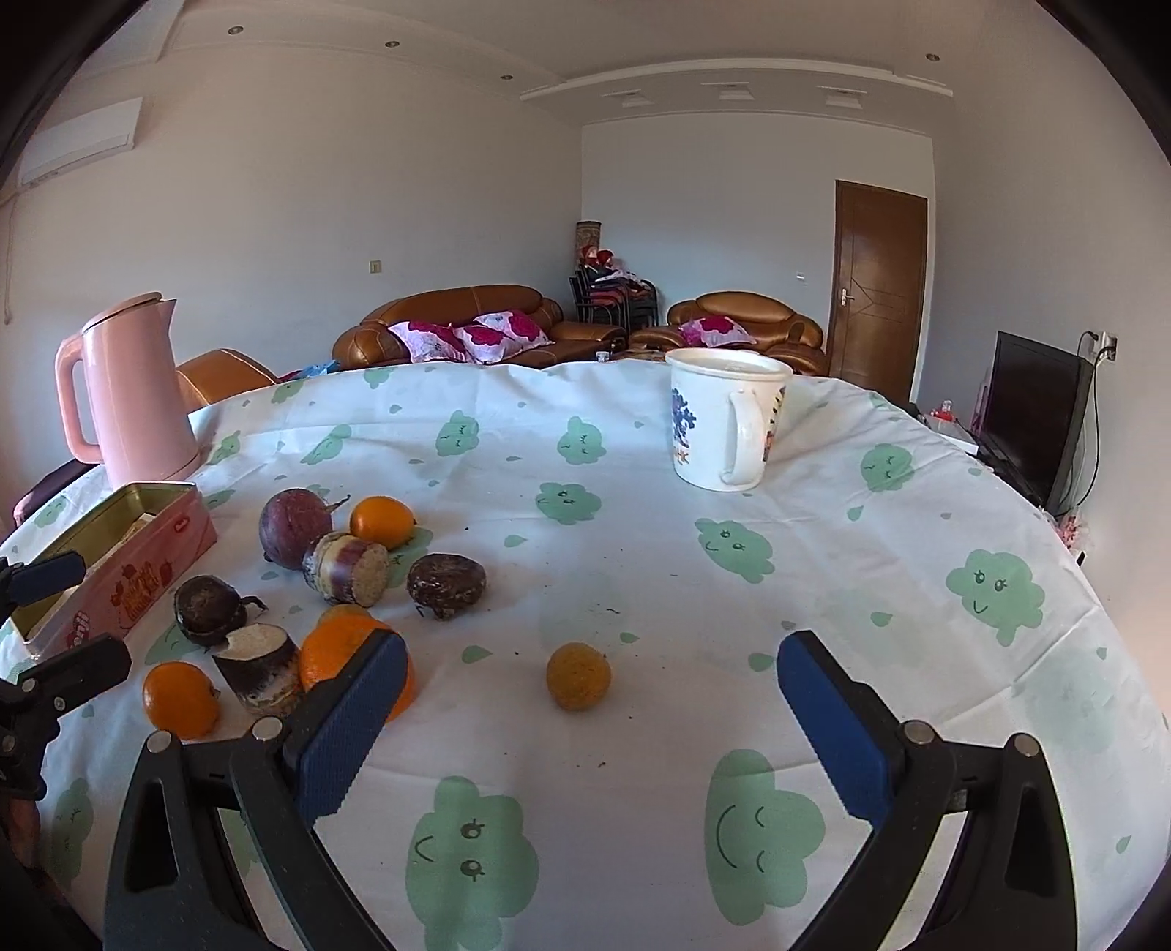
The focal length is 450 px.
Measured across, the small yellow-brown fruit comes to 2.6 centimetres.
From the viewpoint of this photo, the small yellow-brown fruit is 16.2 centimetres away.
